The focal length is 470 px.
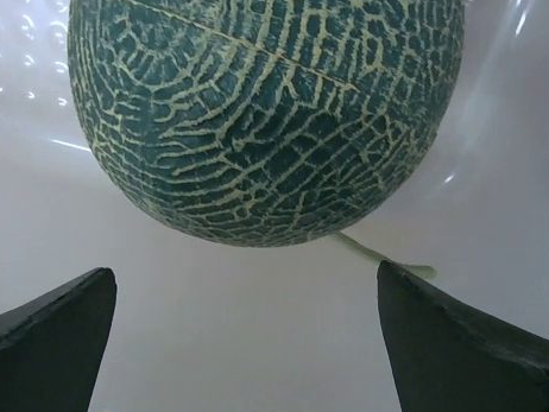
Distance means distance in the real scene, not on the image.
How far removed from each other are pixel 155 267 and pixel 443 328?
217mm

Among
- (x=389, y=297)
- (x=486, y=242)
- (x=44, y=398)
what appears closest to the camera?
(x=44, y=398)

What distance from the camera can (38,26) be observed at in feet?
0.696

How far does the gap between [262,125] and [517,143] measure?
159 millimetres

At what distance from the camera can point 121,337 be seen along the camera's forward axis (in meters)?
0.309

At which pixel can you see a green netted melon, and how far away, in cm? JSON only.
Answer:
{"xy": [265, 80], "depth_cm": 10.3}

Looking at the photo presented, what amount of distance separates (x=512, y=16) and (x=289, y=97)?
0.441ft

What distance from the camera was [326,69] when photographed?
0.341 ft

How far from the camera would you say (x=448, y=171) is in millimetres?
228

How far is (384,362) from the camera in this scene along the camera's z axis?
0.298 metres

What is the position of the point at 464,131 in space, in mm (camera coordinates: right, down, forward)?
(87, -35, 217)

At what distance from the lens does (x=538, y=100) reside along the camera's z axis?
0.206 metres

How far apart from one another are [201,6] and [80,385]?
3.78 inches

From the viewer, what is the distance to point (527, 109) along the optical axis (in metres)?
0.209

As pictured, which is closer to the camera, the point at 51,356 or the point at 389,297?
the point at 51,356

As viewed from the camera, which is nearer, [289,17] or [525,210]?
[289,17]

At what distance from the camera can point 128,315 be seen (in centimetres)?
30.1

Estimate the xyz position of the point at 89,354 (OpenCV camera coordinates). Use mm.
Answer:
(-50, 40, 122)
